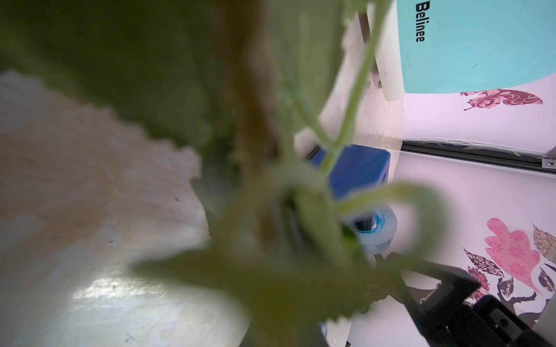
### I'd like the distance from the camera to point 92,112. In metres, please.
0.067 m

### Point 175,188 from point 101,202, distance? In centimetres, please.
2.8 cm

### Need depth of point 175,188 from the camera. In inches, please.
3.8 in

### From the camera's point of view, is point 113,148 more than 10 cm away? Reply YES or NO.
NO

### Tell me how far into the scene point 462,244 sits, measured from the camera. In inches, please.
24.6 in

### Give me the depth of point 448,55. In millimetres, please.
218 mm

